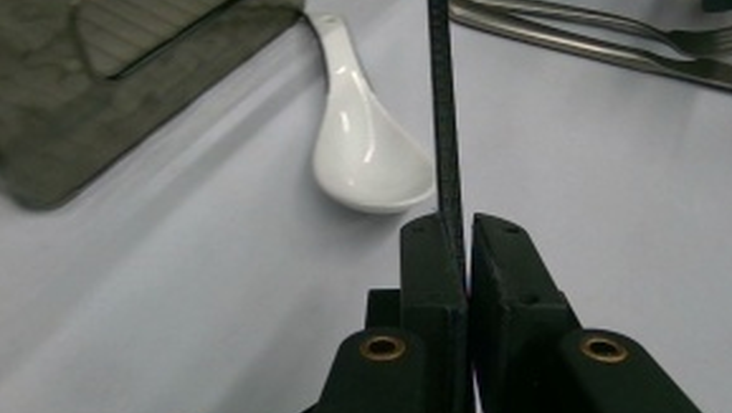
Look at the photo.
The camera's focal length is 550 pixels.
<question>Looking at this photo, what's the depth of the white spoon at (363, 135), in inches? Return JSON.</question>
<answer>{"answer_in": 8.3}</answer>
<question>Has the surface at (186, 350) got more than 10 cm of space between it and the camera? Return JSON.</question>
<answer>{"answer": true}</answer>
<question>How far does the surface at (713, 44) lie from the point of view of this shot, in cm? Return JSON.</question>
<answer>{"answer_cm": 28.4}</answer>
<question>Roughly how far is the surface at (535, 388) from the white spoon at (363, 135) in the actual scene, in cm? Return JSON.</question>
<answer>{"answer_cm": 14.7}</answer>
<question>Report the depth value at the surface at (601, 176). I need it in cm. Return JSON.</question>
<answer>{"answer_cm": 22.3}</answer>
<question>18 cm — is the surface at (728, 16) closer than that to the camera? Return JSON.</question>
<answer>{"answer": false}</answer>
